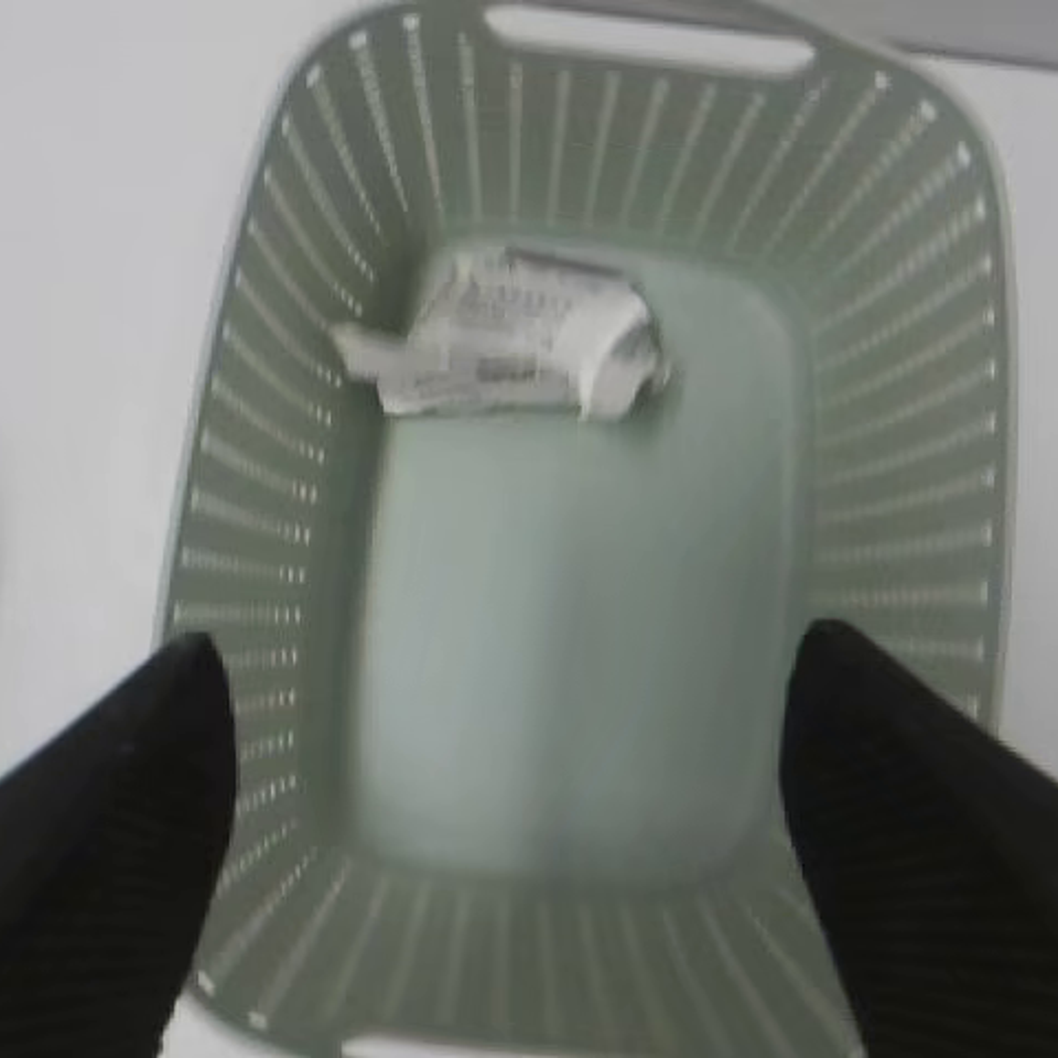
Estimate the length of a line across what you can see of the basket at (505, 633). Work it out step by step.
Actual size ≈ 15.7 cm
Edge pixels: (177, 525), (1006, 530)
Apparent size = √((1006 - 177)² + (530 - 525)²) = 829 px
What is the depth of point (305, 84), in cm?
21.7
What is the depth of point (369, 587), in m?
0.277
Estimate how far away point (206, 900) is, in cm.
11.1
